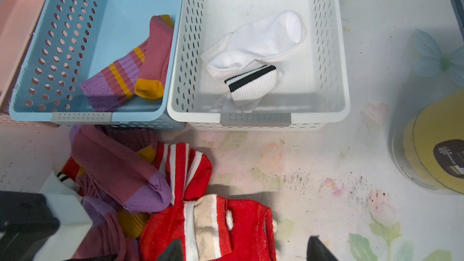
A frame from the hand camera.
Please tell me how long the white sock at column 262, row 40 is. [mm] About 182 millimetres.
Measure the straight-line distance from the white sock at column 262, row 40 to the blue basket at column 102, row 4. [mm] About 327 millimetres.
